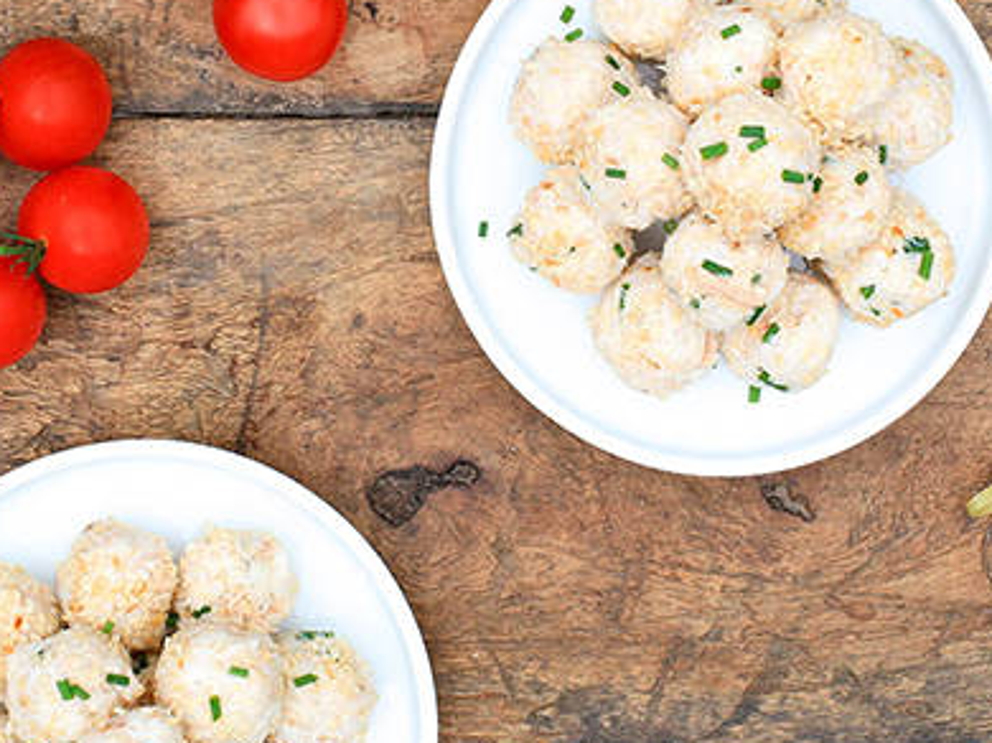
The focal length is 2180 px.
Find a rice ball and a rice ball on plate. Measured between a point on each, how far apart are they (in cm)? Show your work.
Rice ball: at (751, 164), depth ≈ 48.6 cm
Rice ball on plate: at (896, 265), depth ≈ 51.2 cm
Difference across the image ≈ 4.3 cm
Depth difference = 51.2 - 48.6 = 2.6 cm
Straight-line distance = √(difference across the image² + depth difference²) = √(4.3² + 2.6²) = 5.0 cm
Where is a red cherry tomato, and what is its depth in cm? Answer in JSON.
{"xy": [281, 8], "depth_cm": 52.2}
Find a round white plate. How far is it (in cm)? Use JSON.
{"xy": [558, 316], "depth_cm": 54.0}
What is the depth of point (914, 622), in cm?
56.9
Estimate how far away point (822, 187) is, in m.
0.503
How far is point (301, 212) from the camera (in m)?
0.556
